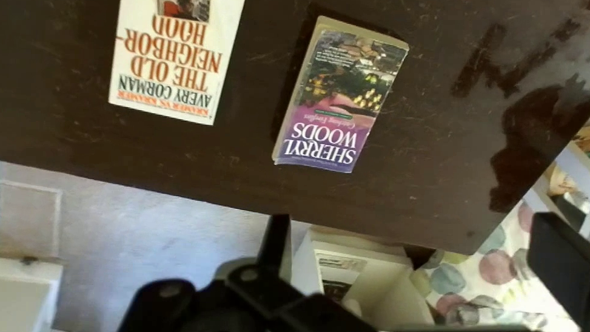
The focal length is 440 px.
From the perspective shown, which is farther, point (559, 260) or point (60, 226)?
point (60, 226)

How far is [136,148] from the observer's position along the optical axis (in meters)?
0.533

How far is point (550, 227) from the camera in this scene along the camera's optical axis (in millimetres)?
139

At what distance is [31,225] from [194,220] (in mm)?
524

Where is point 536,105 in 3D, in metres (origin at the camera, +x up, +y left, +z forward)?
(0.079, -0.314, 0.557)

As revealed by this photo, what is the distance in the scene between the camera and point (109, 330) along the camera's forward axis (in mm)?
1920

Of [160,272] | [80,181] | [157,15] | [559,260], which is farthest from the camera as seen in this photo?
[160,272]

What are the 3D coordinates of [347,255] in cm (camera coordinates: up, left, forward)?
(-30.2, -17.8, 149.2)

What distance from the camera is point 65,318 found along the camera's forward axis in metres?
1.844

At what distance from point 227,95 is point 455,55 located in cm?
26.6

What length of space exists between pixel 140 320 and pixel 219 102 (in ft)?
1.413

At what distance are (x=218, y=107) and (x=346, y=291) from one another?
1.241m

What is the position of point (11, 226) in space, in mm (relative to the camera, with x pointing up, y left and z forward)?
(-199, 930, 1548)

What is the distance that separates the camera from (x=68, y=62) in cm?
46.9

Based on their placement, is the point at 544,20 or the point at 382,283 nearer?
the point at 544,20

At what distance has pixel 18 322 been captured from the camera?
1524 mm

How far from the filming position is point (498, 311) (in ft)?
4.777

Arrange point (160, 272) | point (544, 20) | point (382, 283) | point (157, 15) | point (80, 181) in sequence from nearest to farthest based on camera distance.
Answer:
point (157, 15), point (544, 20), point (80, 181), point (382, 283), point (160, 272)

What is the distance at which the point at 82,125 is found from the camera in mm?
510

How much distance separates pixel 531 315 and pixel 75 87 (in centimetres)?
155.2

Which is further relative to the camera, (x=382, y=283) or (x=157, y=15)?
(x=382, y=283)

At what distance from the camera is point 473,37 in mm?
496
